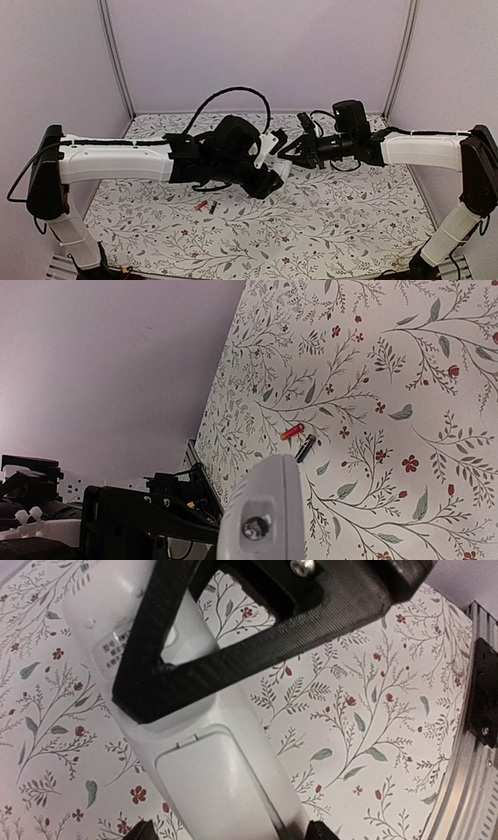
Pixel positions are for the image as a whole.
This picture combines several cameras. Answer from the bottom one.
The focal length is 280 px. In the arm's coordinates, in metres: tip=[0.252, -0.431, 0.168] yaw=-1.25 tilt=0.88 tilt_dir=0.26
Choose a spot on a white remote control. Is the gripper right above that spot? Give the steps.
White remote control: pixel (216, 787)
Spot straight below the gripper: (230, 838)
Offset right in the picture ≈ -0.006 m
Offset up in the picture ≈ 0.018 m
Picture right, in the arm's axes = (cos(yaw), sin(yaw)) = (cos(-1.25), sin(-1.25)) = (0.315, -0.949)
Picture up, in the arm's axes = (-sin(yaw), cos(yaw)) = (0.949, 0.315)
Move = offset right · picture right + offset up · picture up = -0.006 · (0.315, -0.949) + 0.018 · (0.949, 0.315) = (0.015, 0.011) m
Goal = tip + move = (0.252, -0.431) + (0.015, 0.011) = (0.267, -0.420) m
Distance to move = √(0.015² + 0.011²) = 0.019 m
Lined up (within 0.02 m)? 0.019 < 0.02, so yes
